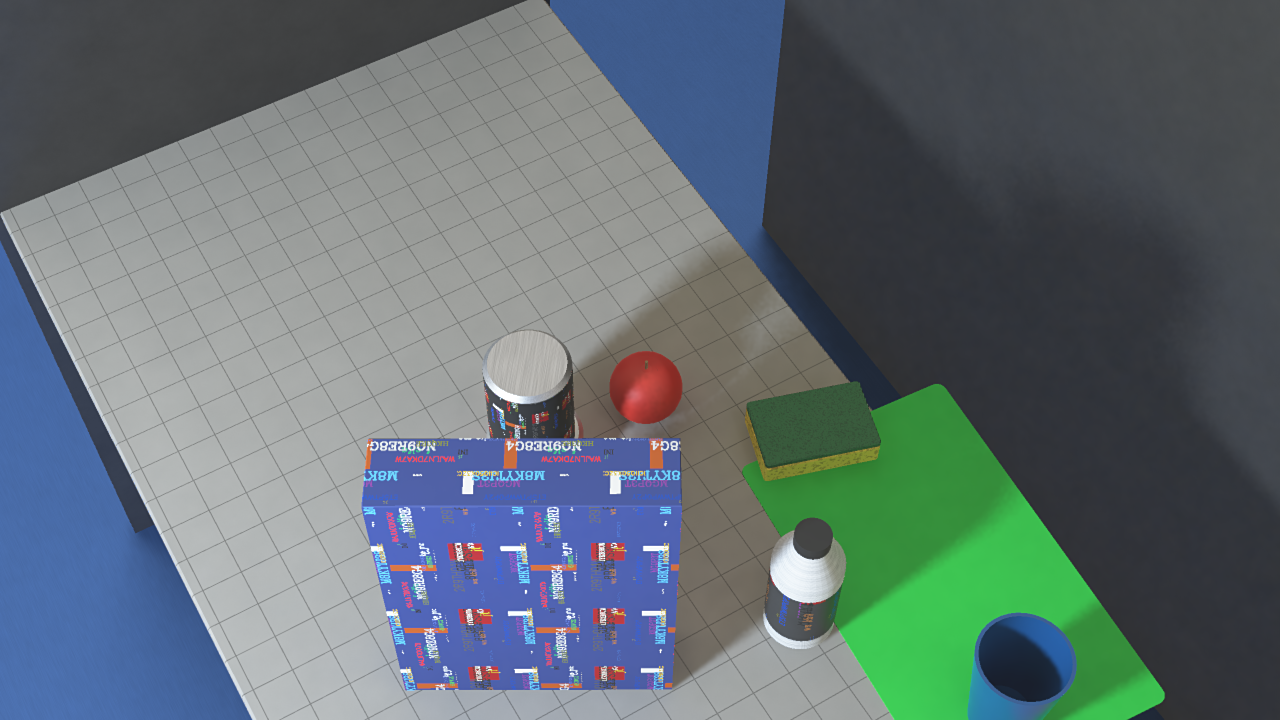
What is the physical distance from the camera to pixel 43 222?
1.706 metres

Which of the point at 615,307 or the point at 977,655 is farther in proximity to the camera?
the point at 615,307

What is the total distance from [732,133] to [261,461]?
1243mm

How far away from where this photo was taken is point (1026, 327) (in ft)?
6.510

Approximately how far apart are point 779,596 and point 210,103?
30.90 inches

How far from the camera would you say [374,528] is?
1.211 m

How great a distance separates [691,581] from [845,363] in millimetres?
942

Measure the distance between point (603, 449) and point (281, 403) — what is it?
47.9 cm

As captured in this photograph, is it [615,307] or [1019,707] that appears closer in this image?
[1019,707]

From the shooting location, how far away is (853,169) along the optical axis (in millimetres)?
2193

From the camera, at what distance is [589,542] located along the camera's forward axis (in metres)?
1.229

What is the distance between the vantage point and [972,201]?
1.971 m

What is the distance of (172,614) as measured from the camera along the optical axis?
2158 millimetres

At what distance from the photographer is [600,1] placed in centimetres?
277.8

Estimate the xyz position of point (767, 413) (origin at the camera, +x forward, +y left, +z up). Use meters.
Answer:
(1.551, -0.112, -0.047)

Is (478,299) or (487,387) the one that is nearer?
(487,387)

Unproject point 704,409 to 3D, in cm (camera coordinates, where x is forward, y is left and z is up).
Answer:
(158.8, -5.8, -4.5)
